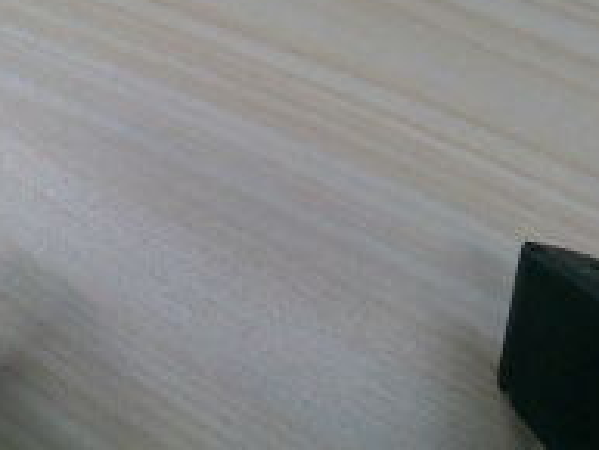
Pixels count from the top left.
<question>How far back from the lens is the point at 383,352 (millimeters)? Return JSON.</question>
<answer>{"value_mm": 111}</answer>
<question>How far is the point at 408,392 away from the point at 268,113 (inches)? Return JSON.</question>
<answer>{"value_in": 2.2}</answer>
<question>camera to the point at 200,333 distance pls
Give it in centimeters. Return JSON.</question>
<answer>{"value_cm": 10.7}</answer>
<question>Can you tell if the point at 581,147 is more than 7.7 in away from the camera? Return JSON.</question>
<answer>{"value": false}</answer>
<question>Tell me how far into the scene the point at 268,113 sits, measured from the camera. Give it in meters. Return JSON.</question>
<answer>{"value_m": 0.131}</answer>
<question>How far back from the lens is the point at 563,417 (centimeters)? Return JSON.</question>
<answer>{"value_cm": 8.5}</answer>
